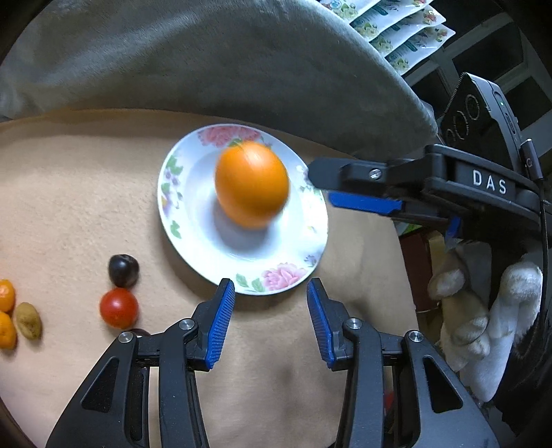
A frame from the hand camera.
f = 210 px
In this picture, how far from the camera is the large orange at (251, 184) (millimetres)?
Approximately 146 mm
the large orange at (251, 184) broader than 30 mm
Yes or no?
Yes
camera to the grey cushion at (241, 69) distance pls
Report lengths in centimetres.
Approximately 16.1 cm
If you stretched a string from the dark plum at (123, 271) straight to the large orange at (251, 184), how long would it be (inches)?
Approximately 4.4 in
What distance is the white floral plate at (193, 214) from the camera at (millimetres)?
Approximately 176 mm
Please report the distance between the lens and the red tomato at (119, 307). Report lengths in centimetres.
Approximately 10.8 cm
